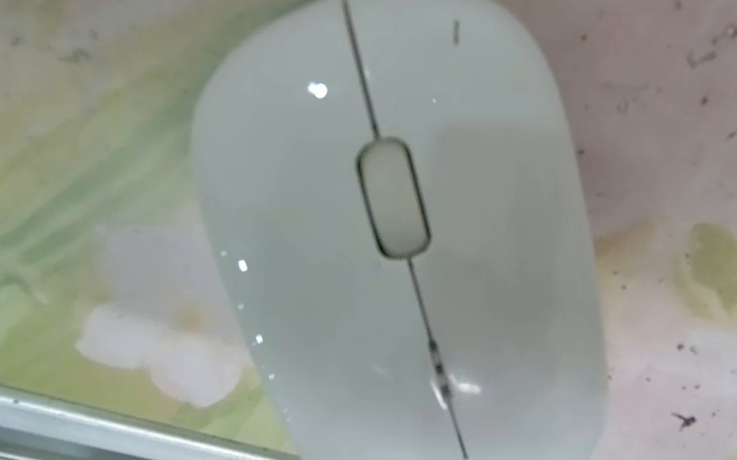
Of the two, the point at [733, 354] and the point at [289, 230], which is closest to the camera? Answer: the point at [289, 230]
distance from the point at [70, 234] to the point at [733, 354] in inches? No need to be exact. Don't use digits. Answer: six inches
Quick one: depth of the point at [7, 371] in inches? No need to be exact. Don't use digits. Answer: five inches
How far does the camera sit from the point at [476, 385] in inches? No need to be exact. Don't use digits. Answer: four inches
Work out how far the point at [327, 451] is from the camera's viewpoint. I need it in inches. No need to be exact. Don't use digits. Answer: four inches
